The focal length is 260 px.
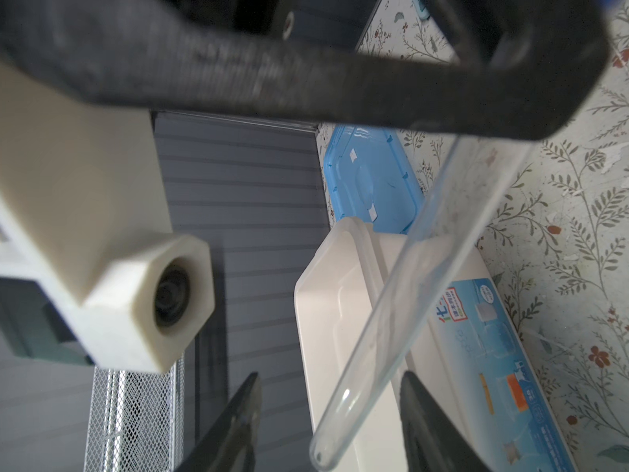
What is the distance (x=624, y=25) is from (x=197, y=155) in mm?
738

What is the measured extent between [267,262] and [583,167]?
1.919 ft

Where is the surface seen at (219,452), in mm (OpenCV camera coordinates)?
(-22, 47, 63)

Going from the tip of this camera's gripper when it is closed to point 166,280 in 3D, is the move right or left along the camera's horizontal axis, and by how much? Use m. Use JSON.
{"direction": "left", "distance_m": 0.049}

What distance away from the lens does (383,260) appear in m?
0.221

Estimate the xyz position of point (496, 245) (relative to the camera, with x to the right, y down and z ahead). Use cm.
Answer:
(20.2, 0.9, 27.9)

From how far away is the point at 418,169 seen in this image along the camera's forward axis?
15.31 inches

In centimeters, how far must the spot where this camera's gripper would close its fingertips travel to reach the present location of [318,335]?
31.8

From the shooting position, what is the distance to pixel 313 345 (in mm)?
392

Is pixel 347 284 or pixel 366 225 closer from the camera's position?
pixel 366 225

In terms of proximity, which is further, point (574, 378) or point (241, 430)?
point (574, 378)

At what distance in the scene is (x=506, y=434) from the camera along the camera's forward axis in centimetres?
19.6

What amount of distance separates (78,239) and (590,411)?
0.348 m

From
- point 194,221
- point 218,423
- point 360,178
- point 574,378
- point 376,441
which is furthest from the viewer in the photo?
point 194,221

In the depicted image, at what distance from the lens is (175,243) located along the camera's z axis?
7.9 centimetres

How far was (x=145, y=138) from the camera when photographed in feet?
0.278

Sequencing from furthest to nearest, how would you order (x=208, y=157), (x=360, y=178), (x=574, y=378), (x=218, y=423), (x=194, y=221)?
(x=208, y=157), (x=194, y=221), (x=360, y=178), (x=574, y=378), (x=218, y=423)

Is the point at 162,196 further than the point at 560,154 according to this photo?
No

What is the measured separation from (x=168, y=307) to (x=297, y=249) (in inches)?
24.52

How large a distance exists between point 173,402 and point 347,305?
30.6cm

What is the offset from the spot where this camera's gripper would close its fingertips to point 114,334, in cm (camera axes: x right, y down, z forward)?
(-5.4, -2.8, -2.6)

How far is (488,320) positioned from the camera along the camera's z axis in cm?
24.2

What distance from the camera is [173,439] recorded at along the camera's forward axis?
1.352ft

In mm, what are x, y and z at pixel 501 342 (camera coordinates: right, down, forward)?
(176, 93, 237)

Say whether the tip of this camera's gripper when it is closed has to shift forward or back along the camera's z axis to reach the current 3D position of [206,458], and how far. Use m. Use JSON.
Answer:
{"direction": "back", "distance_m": 0.032}

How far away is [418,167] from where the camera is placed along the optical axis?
0.387 metres

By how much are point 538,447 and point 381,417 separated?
0.203 meters
